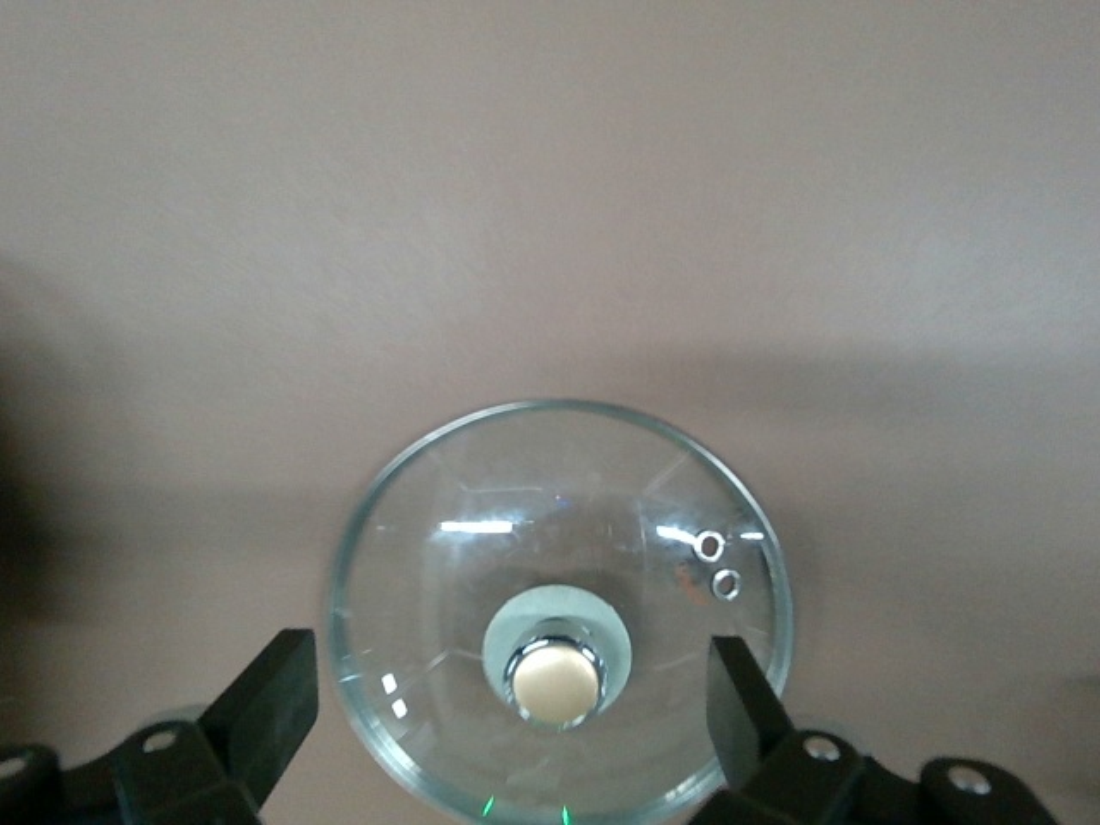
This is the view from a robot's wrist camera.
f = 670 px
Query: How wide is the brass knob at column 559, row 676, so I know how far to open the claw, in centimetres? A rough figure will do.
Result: 4 cm
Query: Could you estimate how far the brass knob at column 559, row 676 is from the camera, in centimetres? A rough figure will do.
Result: 28 cm
